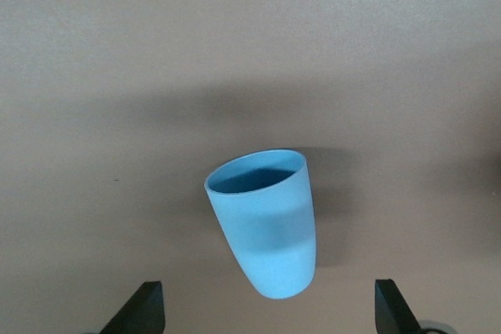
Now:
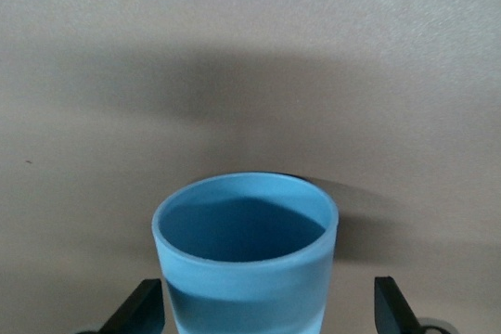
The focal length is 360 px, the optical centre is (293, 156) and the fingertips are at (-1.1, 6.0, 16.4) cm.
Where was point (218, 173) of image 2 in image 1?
[236, 157]
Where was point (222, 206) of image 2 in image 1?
[242, 176]
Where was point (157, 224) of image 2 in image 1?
[208, 188]
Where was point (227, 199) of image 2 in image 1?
[245, 172]
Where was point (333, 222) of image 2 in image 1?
[303, 164]
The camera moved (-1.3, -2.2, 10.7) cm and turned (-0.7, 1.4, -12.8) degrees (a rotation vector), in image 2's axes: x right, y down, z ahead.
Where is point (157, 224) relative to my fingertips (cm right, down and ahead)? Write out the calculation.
Match in image 1: (208, 188)
Lens distortion: small
With the camera's turn undone = (208, 188) rotated by (0.7, -1.4, 12.8) degrees = (194, 163)
Parallax in y = 163 - 224 = -61 px
Pixels from centre = 163 - 156 = 7 px
Depth = (focal length · move down - pixels from centre · move ahead) / parallax = (360 · (-2.2) - 7 · 10.7) / (-61) = (-792 - 74.9) / (-61) = -866.9 / (-61) = 14.2 cm
Right of the camera = (x - centre x) · depth / focal length = (157 - 293) · 14.2 / 360 = -5.4 cm
Down from the camera = (y - centre y) · depth / focal length = (224 - 156) · 14.2 / 360 = 2.7 cm
Offset = (right, down, depth) - fingertips = (-5.4, 2.7, 14.2) - (-1.1, 6.0, 16.4) = (-4.3, -3.3, -2.2) cm
Is that point where the fingertips would close? no
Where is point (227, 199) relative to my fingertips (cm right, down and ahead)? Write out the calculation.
Match in image 1: (245, 172)
Lens distortion: small
With the camera's turn undone = (245, 172) rotated by (0.7, -1.4, 12.8) degrees = (234, 156)
Parallax in y = 156 - 199 = -43 px
Pixels from centre = 156 - 156 = 0 px
Depth = (focal length · move down - pixels from centre · move ahead) / parallax = (360 · (-2.2) - 0 · 10.7) / (-43) = (-792 - 0) / (-43) = -792 / (-43) = 18.4 cm
Right of the camera = (x - centre x) · depth / focal length = (227 - 293) · 18.4 / 360 = -3.4 cm
Down from the camera = (y - centre y) · depth / focal length = (199 - 156) · 18.4 / 360 = 2.2 cm
Offset = (right, down, depth) - fingertips = (-3.4, 2.2, 18.4) - (-1.1, 6.0, 16.4) = (-2.3, -3.8, 2.0) cm
Is that point where the fingertips would close? no
